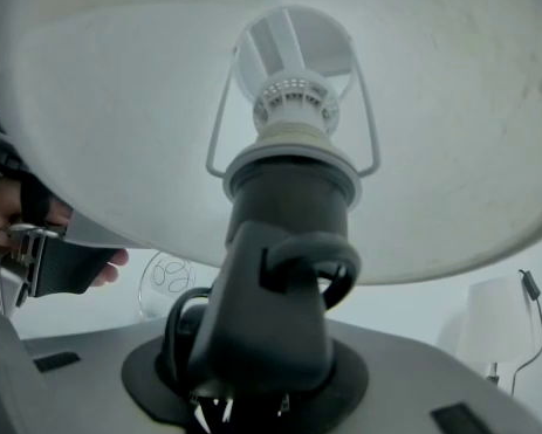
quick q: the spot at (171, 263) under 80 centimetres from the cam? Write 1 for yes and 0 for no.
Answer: 1
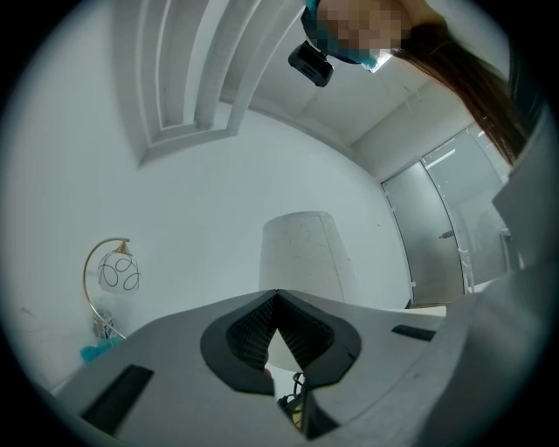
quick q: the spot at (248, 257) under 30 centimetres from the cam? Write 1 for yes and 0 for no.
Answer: 0
